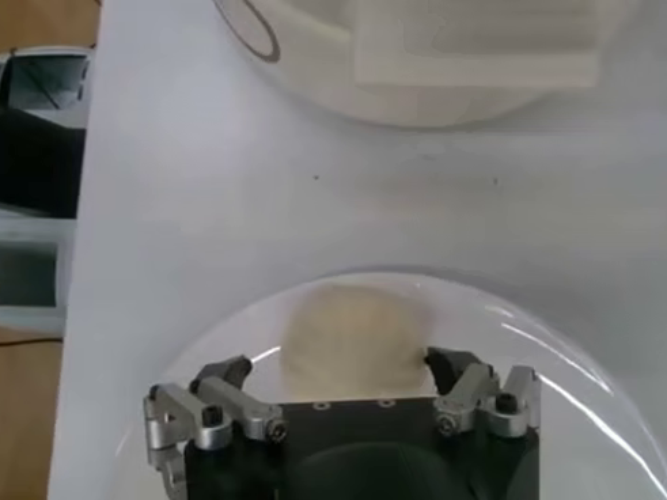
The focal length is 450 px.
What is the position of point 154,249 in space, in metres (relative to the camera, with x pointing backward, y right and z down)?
(-0.279, -0.114, 0.000)

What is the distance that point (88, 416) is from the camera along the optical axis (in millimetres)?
261

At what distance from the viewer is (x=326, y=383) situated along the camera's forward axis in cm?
23.9

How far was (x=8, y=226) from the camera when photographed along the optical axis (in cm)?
78.7

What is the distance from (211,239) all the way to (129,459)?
135 millimetres

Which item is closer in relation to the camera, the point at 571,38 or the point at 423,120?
the point at 571,38

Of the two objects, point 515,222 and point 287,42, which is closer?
point 287,42

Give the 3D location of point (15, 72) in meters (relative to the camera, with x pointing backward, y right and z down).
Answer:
(-0.872, -0.641, -0.357)

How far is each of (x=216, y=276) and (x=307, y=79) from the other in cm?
13.0

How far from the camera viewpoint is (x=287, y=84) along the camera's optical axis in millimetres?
288

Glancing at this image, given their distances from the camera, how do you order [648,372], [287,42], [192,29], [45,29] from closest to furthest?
1. [287,42]
2. [648,372]
3. [192,29]
4. [45,29]

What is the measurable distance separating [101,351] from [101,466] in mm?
68

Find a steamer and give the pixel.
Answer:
[474,61]

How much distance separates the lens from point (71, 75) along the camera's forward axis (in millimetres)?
881

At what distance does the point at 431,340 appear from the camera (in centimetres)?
24.9

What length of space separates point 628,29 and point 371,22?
240mm

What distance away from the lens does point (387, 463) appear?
12.6 cm

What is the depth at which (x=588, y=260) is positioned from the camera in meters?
0.276
